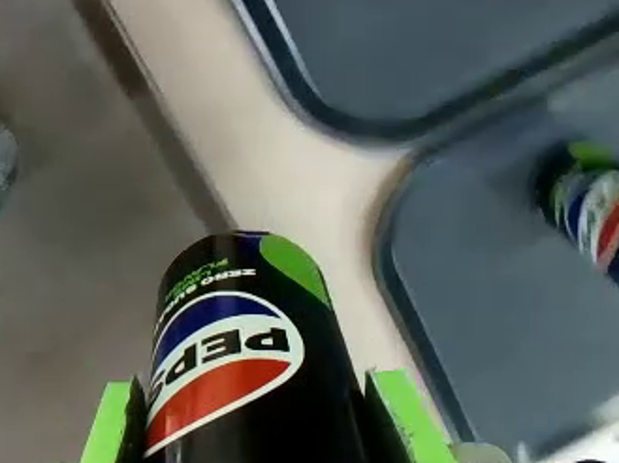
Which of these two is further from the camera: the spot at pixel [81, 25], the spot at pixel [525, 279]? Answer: the spot at pixel [525, 279]
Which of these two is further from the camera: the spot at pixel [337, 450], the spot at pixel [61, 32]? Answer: the spot at pixel [61, 32]
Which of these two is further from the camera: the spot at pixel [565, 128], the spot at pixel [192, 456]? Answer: the spot at pixel [565, 128]
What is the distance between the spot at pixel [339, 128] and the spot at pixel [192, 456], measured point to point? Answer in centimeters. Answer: approx. 24.0 cm
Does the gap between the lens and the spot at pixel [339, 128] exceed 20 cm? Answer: yes
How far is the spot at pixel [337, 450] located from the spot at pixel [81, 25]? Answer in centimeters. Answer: approx. 24.6 cm
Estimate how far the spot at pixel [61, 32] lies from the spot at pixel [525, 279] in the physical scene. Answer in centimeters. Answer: approx. 29.2 cm
